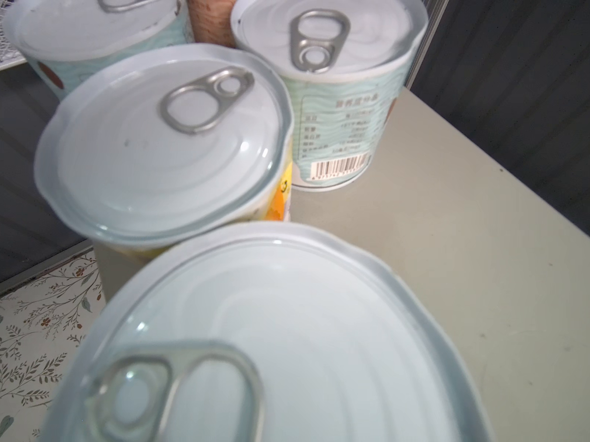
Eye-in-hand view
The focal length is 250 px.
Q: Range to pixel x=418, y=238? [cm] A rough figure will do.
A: 13cm.
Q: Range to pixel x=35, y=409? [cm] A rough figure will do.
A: 36cm.
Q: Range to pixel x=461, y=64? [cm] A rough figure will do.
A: 60cm.
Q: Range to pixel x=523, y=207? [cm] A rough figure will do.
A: 14cm.
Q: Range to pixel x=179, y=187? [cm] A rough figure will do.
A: 6cm.
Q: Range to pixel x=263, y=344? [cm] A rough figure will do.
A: 5cm.
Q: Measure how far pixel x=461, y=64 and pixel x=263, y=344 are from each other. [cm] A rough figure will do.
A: 76cm.
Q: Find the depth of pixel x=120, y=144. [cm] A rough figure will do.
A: 7cm.
